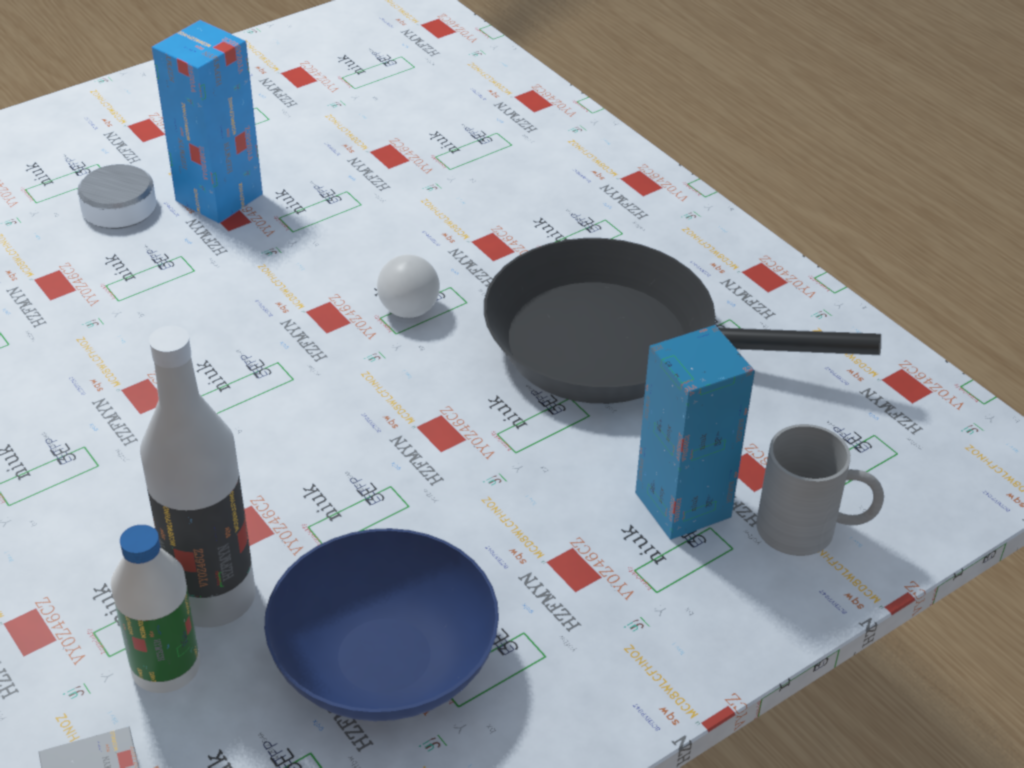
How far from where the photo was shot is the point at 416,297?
5.466 feet

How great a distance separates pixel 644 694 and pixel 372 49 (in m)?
1.07

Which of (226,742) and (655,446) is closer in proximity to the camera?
(226,742)

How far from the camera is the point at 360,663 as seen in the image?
136.7 centimetres

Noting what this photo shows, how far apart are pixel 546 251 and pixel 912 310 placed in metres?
1.54

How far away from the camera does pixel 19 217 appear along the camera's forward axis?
182.7cm

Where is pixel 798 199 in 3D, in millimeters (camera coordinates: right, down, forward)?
(597, -385, 3342)

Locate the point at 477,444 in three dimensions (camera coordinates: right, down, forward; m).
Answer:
(-0.034, 0.059, 1.569)

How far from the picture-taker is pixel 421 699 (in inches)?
52.48

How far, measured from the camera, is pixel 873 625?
141.3 centimetres

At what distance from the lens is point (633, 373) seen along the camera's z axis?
164.3 cm

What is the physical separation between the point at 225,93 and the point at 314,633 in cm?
65.4

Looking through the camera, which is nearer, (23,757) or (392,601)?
(23,757)

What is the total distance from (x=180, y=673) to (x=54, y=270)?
1.969 ft

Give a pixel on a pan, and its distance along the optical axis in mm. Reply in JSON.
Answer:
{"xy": [612, 316], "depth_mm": 1709}

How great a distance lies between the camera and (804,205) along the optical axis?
10.914 ft

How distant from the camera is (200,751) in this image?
1304mm

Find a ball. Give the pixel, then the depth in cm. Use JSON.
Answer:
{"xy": [408, 286], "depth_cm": 166.1}

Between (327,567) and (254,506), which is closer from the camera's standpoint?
(327,567)
